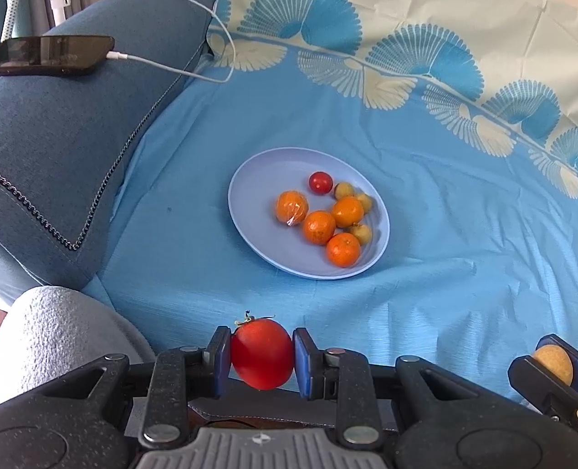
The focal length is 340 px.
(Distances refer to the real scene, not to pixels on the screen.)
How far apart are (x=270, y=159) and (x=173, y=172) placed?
0.410 feet

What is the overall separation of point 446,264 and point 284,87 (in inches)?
16.10

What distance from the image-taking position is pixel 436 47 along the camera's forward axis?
0.614 metres

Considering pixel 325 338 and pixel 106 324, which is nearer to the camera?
pixel 106 324

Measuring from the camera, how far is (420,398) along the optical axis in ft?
0.235

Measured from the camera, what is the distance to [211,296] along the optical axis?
1.049 ft

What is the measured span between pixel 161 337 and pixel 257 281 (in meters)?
0.111

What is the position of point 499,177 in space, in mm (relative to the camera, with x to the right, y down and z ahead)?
(418, -118, 570)

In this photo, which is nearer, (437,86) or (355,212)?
(355,212)

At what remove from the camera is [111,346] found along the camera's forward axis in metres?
0.235

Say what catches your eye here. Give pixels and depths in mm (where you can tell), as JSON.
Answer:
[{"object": "blue sheet", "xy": [456, 245], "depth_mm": 439}, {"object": "dark phone", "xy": [46, 56], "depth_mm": 249}, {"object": "red tomato", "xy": [262, 353], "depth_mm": 129}, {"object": "plate", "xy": [255, 204], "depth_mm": 392}, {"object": "white cable", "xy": [182, 72]}]

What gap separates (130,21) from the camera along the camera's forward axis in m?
0.359

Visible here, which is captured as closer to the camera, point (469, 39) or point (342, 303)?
point (342, 303)

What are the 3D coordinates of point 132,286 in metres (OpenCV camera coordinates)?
(-0.155, 0.051, 0.309)

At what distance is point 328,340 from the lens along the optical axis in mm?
321

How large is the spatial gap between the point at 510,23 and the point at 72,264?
0.921 metres

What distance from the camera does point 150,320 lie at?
298 mm

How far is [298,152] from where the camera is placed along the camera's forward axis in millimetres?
445
